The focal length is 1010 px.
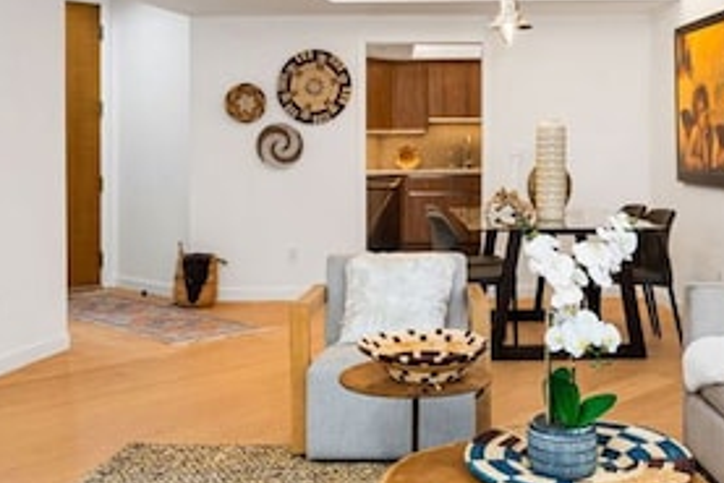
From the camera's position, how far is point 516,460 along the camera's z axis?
8.46 feet

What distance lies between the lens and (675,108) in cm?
740

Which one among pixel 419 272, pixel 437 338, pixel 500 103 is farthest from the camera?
pixel 500 103

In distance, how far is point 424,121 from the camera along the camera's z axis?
11102 millimetres

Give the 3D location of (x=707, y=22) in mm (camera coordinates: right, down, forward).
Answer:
(2251, -1431, 6559)

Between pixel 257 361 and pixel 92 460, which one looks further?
pixel 257 361

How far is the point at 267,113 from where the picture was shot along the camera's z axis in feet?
28.2

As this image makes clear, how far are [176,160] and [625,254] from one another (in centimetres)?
676

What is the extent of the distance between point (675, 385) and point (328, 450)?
2230mm

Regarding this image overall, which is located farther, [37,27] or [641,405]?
[37,27]

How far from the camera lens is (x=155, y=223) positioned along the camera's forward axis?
9.07 m

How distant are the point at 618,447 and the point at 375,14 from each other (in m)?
6.09

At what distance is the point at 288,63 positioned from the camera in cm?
853

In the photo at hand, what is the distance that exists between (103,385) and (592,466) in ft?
11.9

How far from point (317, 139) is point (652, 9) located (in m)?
2.90

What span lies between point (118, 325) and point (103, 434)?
9.68ft

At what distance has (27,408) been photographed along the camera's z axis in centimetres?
499

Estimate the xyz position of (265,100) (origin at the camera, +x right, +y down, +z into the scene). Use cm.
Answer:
(-81, -119, 857)

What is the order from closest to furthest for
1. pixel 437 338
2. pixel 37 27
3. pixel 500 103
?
pixel 437 338
pixel 37 27
pixel 500 103

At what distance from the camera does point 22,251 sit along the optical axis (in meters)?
5.98

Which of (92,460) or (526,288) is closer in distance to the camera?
(92,460)

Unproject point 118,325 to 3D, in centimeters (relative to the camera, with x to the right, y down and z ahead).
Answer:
(-176, 61, 737)

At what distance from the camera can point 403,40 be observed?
855 centimetres
